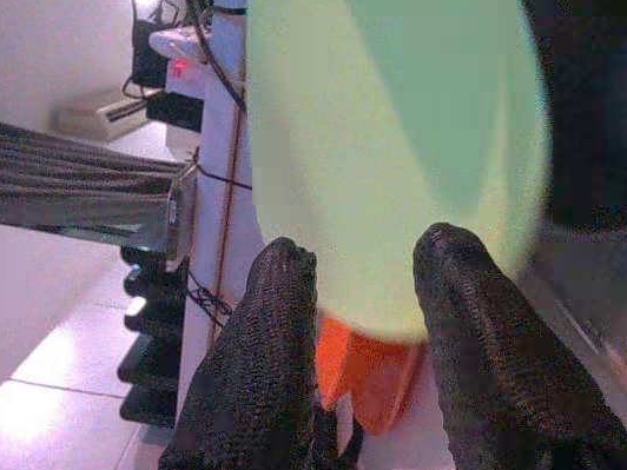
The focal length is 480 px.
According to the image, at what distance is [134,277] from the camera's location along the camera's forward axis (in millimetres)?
706

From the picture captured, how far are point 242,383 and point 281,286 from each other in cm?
2.2

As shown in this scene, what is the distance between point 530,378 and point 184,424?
4.5cm

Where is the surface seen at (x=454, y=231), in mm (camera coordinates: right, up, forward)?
(28, 1, 94)

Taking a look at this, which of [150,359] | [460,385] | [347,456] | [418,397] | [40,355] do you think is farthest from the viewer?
[40,355]

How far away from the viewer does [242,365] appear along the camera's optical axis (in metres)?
0.065

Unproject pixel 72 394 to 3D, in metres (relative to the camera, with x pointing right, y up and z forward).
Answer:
(-0.468, -0.310, 0.940)

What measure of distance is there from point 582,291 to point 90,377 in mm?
1007

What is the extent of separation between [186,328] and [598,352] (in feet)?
1.869

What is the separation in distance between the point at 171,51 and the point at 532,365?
557 millimetres

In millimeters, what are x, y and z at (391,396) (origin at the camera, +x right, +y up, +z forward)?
(62, -128, 375)

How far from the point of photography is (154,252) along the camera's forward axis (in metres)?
0.664

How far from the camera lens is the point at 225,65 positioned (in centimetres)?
51.0

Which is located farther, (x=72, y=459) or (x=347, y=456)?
(x=72, y=459)

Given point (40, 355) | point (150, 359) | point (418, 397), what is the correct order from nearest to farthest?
1. point (418, 397)
2. point (150, 359)
3. point (40, 355)

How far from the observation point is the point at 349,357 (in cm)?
34.2

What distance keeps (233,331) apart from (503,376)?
0.038m

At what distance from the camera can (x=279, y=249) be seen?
0.311ft

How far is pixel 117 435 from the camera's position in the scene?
0.871 m

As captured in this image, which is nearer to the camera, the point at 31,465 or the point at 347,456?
the point at 347,456

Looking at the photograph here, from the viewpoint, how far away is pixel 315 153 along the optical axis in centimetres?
24.9

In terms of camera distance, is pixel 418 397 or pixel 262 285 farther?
pixel 418 397

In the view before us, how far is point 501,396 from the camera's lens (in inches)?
2.38
